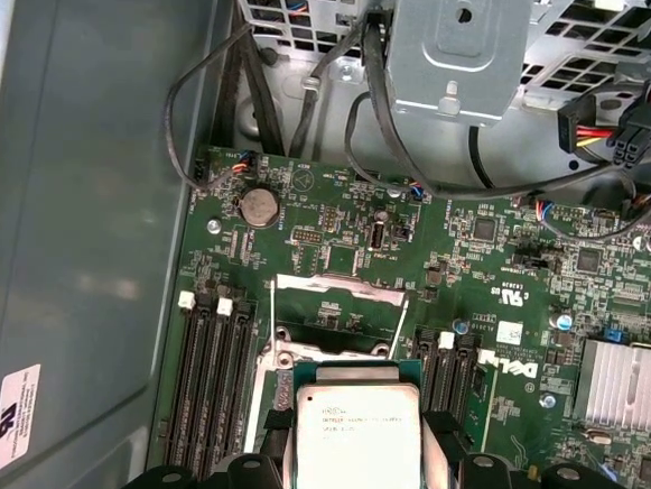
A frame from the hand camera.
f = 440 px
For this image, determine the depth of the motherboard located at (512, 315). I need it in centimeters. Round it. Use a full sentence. The distance from the camera to the motherboard located at (512, 315) is 24 centimeters.
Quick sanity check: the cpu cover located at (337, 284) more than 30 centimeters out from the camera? no
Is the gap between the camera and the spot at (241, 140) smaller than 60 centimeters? yes
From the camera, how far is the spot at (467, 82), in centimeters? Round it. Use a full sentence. The distance between the lens and the spot at (467, 82) is 16 centimeters.
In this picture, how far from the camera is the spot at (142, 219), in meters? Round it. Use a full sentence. The spot at (142, 219) has a depth from the camera of 0.20 meters.
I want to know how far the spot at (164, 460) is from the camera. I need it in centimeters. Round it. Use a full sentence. The estimated depth of the spot at (164, 460) from the camera is 24 centimeters.
